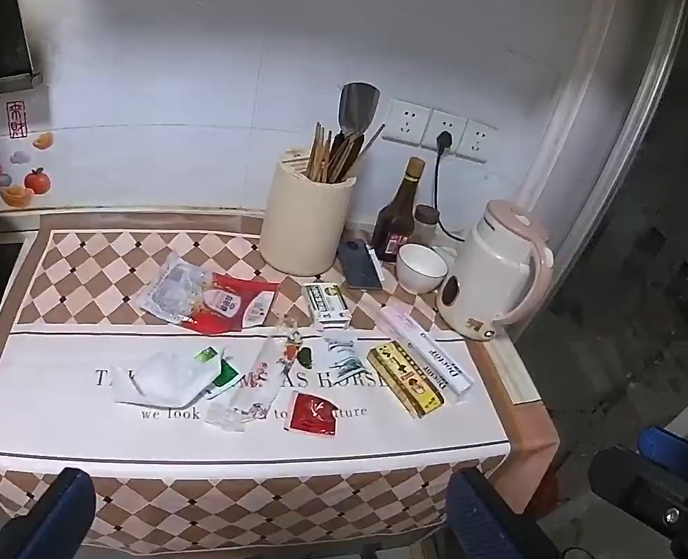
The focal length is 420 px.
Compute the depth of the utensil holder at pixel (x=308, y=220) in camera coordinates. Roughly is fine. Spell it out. Seventy-five centimetres.
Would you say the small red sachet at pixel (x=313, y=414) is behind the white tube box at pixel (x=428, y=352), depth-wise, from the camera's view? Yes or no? No.
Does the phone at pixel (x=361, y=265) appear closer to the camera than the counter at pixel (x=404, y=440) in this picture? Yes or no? No.
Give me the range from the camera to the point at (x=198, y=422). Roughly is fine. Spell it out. Fifty-two centimetres.
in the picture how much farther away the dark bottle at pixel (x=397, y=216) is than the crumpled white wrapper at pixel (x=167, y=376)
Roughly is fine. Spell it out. Thirty-two centimetres.
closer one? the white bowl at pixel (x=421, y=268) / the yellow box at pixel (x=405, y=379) The yellow box.
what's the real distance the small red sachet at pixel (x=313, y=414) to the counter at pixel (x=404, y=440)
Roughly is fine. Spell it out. Fourteen centimetres.
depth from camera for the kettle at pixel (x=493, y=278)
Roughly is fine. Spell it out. Seventy-three centimetres.
